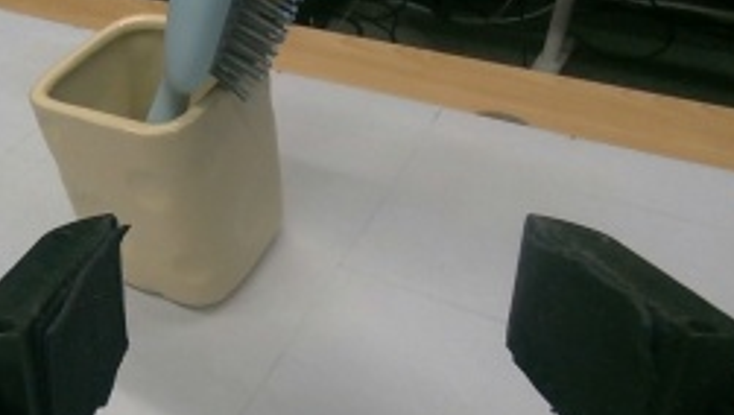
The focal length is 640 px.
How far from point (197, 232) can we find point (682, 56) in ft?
5.960

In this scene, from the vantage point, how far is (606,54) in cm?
181.8

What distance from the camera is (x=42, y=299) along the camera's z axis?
0.227 ft

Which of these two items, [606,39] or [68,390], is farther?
[606,39]

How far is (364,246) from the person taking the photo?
33.0 cm

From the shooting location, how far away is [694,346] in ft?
0.237

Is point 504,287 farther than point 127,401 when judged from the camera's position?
Yes

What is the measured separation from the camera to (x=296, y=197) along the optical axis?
35.9 cm

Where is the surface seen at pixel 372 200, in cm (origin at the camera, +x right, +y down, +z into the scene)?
(0.2, -0.4, 35.7)

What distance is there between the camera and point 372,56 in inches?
20.17

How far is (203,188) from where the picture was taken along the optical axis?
0.246 meters

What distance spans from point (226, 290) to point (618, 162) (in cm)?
23.4

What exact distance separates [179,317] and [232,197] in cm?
7.1

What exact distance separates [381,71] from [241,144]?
257 mm

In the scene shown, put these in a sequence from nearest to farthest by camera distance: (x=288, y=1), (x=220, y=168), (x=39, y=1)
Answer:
1. (x=288, y=1)
2. (x=220, y=168)
3. (x=39, y=1)

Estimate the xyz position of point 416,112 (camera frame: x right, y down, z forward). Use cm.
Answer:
(3.0, -6.0, 42.1)

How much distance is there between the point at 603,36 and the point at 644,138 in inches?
62.42

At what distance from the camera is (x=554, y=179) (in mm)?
372

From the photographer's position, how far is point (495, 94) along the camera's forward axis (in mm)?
472

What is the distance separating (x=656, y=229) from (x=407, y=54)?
0.801ft

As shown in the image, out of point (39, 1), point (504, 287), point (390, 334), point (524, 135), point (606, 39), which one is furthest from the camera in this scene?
point (606, 39)

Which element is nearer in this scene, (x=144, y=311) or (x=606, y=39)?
(x=144, y=311)

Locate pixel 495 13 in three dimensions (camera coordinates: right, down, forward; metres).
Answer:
(0.362, -0.563, 1.957)
